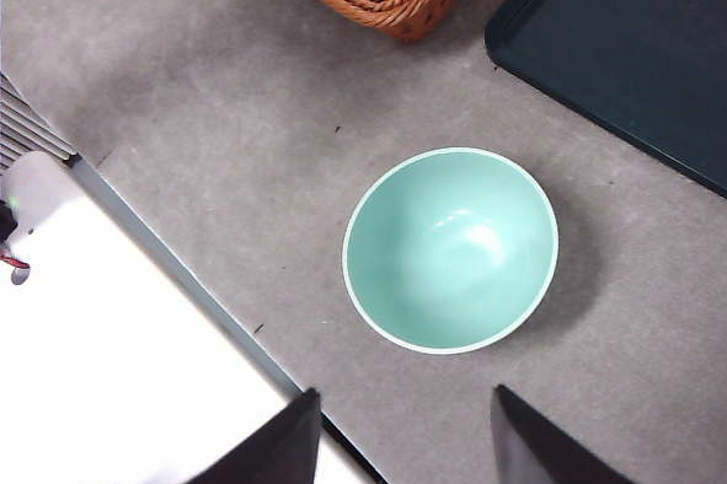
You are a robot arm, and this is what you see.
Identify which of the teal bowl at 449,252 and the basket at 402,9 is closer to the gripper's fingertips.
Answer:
the teal bowl
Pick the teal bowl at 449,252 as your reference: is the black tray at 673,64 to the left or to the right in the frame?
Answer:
right
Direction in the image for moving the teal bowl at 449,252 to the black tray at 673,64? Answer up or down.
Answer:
up
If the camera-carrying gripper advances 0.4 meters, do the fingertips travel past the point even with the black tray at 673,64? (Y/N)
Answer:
Y
